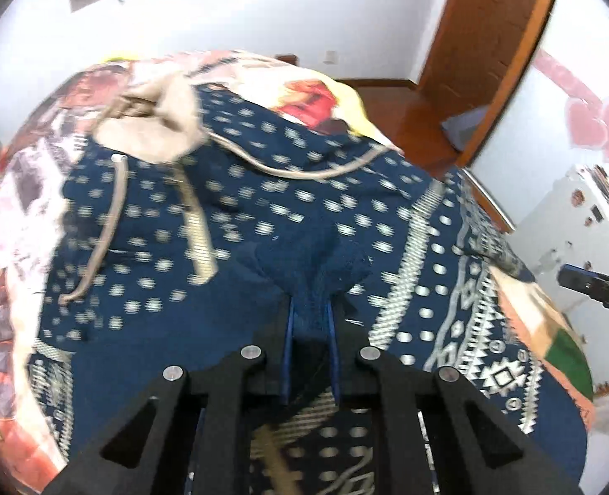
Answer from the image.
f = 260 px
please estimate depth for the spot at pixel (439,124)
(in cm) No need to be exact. about 149 cm
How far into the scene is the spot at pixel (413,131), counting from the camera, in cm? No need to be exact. about 139 cm
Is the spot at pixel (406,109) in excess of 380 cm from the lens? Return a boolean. false
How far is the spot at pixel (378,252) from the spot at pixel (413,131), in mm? about 1522 mm
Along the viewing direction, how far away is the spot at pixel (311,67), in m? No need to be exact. about 1.35 m
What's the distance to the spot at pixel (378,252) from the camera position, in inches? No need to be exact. about 8 in
